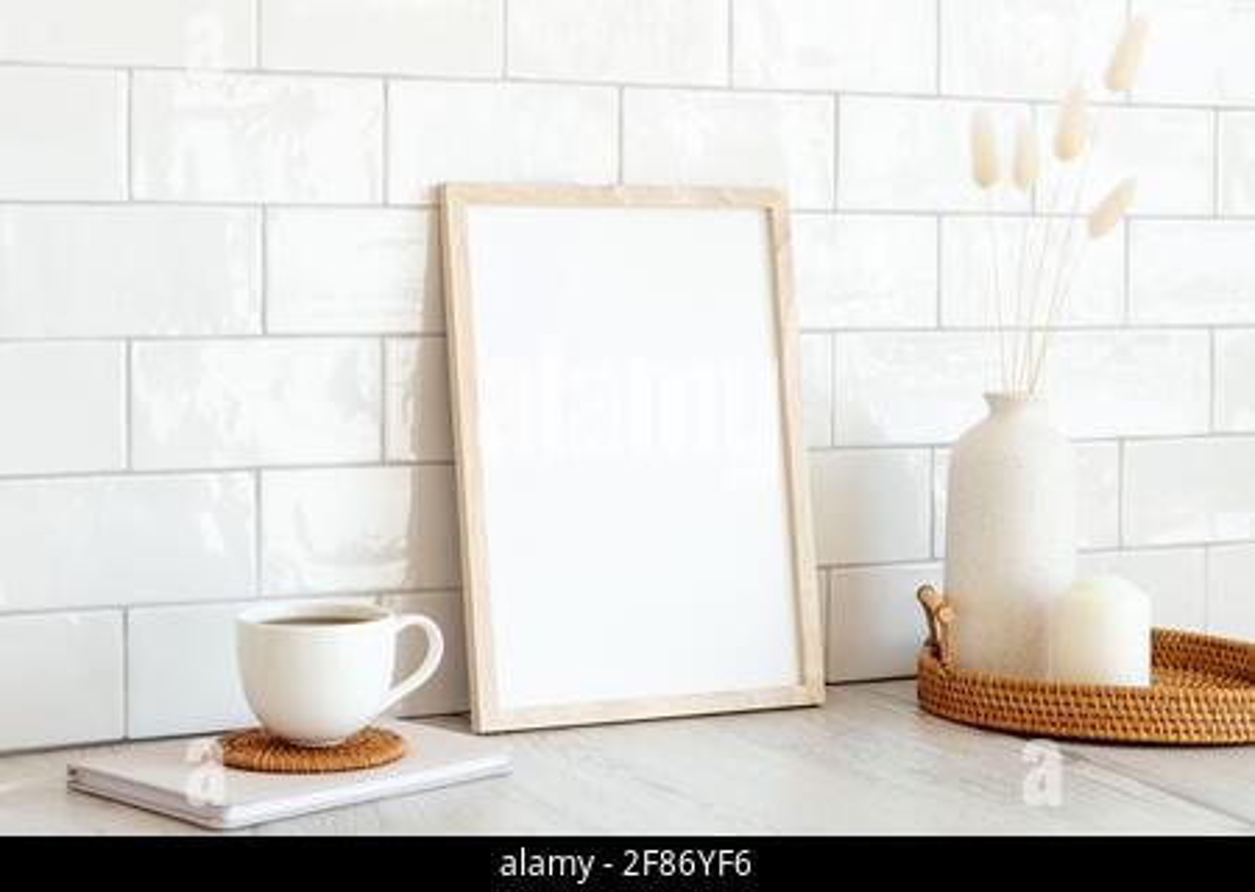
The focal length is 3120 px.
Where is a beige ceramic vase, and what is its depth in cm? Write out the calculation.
Location: (1008, 536)
Edges: (999, 673), (1019, 394)
Size in pixels = sqrt((1019 - 999)**2 + (673 - 394)**2) = 280 px
Physical size ~ 17.2 cm
Distance from the camera = focal length * physical size / size in pixels = 3120 * 17.2 / 280 = 191.7 cm
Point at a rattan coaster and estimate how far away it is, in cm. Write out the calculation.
Location: (308, 756)
Edges: (224, 754), (402, 751)
Size in pixels = sqrt((402 - 224)**2 + (754 - 751)**2) = 178 px
Physical size ~ 9.9 cm
Distance from the camera = focal length * physical size / size in pixels = 3120 * 9.9 / 178 = 173.5 cm
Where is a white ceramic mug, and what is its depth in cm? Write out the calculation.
Location: (324, 667)
Edges: (241, 675), (442, 653)
Size in pixels = sqrt((442 - 241)**2 + (675 - 653)**2) = 202 px
Physical size ~ 11.0 cm
Distance from the camera = focal length * physical size / size in pixels = 3120 * 11.0 / 202 = 169.9 cm
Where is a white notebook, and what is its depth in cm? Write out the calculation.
Location: (280, 795)
Edges: (79, 790), (508, 762)
Size in pixels = sqrt((508 - 79)**2 + (790 - 762)**2) = 430 px
Physical size ~ 23.2 cm
Distance from the camera = focal length * physical size / size in pixels = 3120 * 23.2 / 430 = 168.3 cm
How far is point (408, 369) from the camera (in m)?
1.896
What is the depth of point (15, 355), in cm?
178.9
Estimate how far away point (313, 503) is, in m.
1.874
